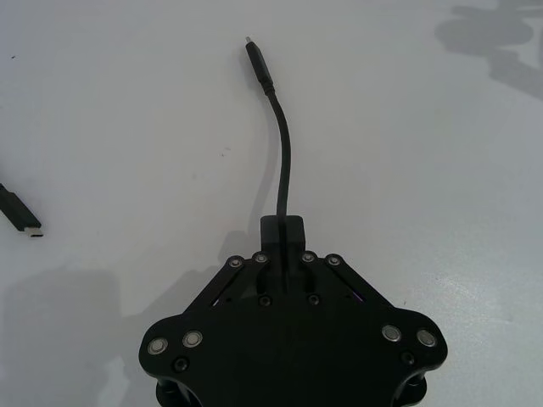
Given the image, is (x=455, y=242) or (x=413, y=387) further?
(x=455, y=242)

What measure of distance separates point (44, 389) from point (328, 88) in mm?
219

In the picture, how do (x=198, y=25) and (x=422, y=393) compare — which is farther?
(x=198, y=25)

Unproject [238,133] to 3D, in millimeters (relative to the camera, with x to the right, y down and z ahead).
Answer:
(-19, -42, 196)

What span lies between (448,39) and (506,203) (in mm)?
115

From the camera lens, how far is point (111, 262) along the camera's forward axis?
17.3cm

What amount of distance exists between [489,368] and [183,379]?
15.4cm

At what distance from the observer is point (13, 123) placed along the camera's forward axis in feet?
0.630

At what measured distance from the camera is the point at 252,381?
9.2 centimetres

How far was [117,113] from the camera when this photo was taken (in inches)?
7.73

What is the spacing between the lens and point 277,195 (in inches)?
7.38

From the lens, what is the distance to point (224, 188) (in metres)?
0.187

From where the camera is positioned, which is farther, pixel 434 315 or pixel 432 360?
pixel 434 315

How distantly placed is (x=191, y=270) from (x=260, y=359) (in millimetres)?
86

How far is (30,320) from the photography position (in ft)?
0.535

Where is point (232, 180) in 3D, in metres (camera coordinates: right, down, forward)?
(-0.022, -0.014, 0.189)

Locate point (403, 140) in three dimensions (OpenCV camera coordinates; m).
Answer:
(0.079, -0.039, 0.199)

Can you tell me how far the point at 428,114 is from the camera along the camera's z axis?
20.4 centimetres

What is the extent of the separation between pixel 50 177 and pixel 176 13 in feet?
0.434

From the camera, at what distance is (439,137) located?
201 millimetres

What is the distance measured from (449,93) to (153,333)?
0.214 metres
